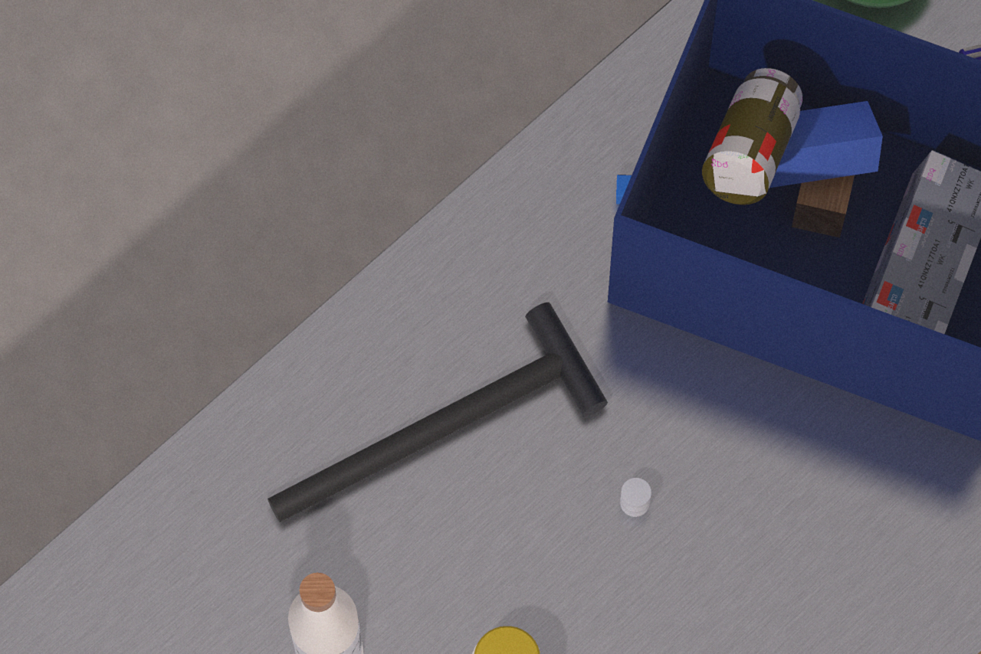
Operator: Tell me the distance from the viewpoint to the cylinder at <635, 497>. Use metres. Answer in JSON.
Robot: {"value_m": 3.17}
Operator: depth from camera for the hammer at <457, 415>
Use metres. Answer in JSON.
Robot: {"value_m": 3.21}
Operator: I'd like the distance from the camera to the bottle at <324, 619>. Use metres. Answer in JSON.
Robot: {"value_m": 2.98}
Operator: Is the jar at <752, 137> less than 5 m away from where the picture was taken? Answer in JSON.
Robot: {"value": true}
Operator: I need to know which of the point at <306, 303> and the point at <859, 511> is farther from the camera. Answer in JSON.
Robot: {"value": "point at <306, 303>"}
Operator: What's the camera depth reading for the point at <777, 300>, in metres? Answer in JSON.
Robot: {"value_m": 3.10}
Operator: Which is farther out, the point at <120, 282> or the point at <640, 280>? Answer in JSON.
Robot: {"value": "point at <120, 282>"}
